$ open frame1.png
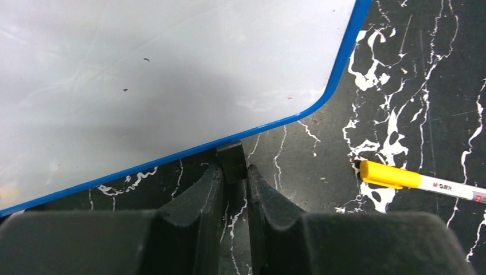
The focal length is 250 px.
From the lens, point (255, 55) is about 9cm away.
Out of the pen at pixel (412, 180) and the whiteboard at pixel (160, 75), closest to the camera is the whiteboard.
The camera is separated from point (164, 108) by 9cm.
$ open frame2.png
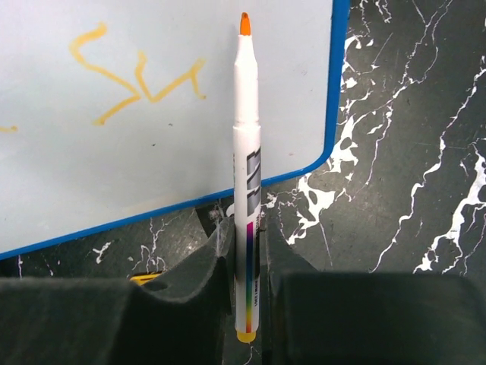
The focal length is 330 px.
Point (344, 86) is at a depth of 22cm.
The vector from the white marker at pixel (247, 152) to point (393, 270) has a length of 17cm.
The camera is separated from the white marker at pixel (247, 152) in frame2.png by 11cm.
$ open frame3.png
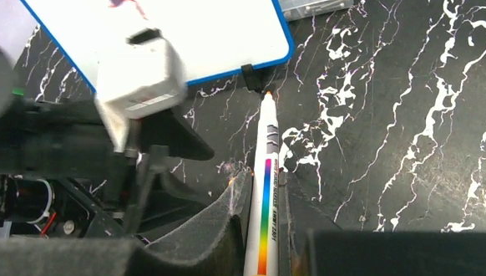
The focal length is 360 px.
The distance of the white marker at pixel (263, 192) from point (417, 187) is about 27cm.
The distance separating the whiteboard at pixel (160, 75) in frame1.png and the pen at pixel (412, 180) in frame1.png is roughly 17cm.
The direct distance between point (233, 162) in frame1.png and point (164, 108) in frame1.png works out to 6cm.
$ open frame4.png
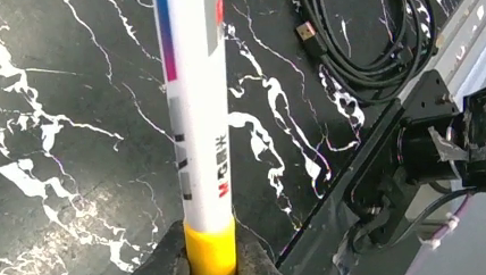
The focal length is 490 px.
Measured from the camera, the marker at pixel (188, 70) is 8cm away.
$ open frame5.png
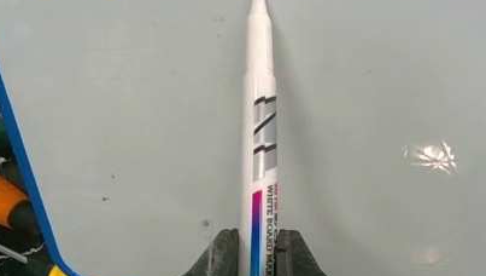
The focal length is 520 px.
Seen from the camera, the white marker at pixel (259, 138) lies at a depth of 14cm.
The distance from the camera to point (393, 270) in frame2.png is 22cm.
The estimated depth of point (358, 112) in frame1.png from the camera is 17cm.
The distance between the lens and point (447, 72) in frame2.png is 22cm.
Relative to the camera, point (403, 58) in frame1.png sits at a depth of 17cm.
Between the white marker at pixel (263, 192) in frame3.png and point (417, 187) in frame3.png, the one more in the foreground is the white marker at pixel (263, 192) in frame3.png.
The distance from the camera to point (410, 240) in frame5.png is 20cm.
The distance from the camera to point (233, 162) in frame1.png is 15cm.
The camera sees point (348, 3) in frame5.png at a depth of 16cm.
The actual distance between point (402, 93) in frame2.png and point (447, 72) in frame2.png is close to 4cm.
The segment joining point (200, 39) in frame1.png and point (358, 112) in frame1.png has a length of 13cm.
